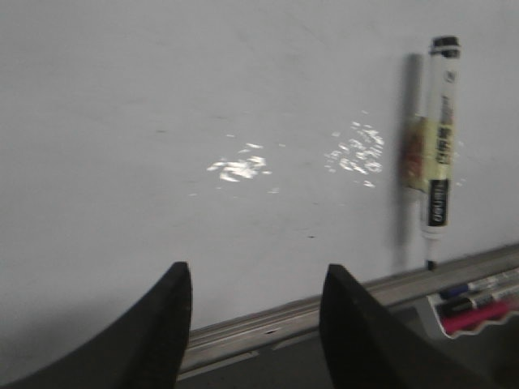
Q1. tool tip to the marker at (439, 130), distance please
Report lengths in centimetres.
A1. 17.2 cm

